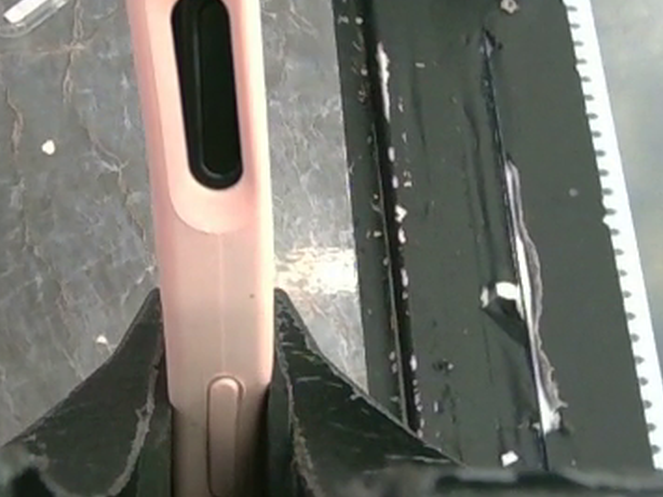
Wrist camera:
Comparing the spot at pixel (151, 138) with the spot at pixel (660, 257), the object at greater depth is the spot at pixel (660, 257).
The spot at pixel (378, 92) and the spot at pixel (535, 455) sit about 197 mm from each other.
The distance between the lens and the spot at pixel (535, 455) is 400 mm.
A string stretched from the spot at pixel (470, 188) to the spot at pixel (660, 257) would measure 105 mm.
The camera is separated from the spot at pixel (576, 414) by 409 mm.
